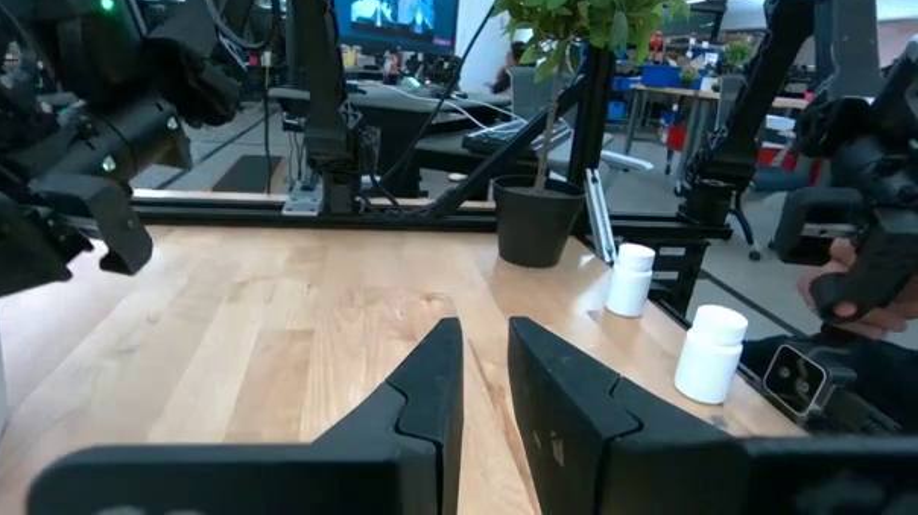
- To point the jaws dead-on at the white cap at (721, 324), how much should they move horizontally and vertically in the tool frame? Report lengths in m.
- Right by 0.209 m and down by 0.129 m.
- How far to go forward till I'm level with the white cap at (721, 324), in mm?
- 239 mm.
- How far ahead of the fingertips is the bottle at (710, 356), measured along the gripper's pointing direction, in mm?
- 235 mm.
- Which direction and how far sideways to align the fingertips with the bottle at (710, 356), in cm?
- Right by 20.4 cm.
